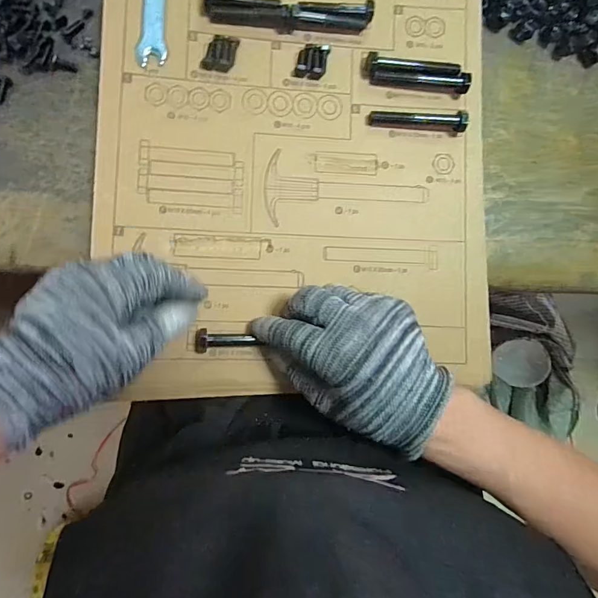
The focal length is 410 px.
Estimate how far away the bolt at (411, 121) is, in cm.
32.3
